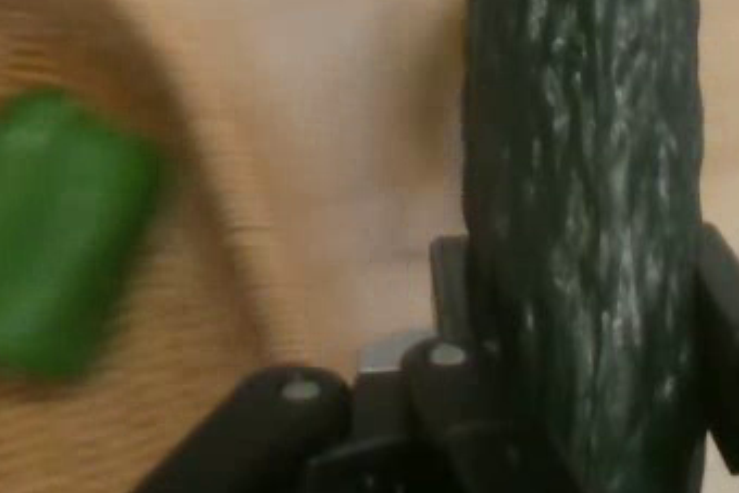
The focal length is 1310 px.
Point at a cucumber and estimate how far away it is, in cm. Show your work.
Pixel: (585, 3)
Edges: (468, 40), (696, 40)
Span in pixels = 696 − 468 = 228 px
Actual span ≈ 2.8 cm
Distance = focal length × actual span / span in pixels = 1310 × 2.8 / 228 = 16.1 cm
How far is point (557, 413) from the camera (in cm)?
15.2
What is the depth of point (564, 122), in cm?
15.8
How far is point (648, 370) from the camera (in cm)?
15.4
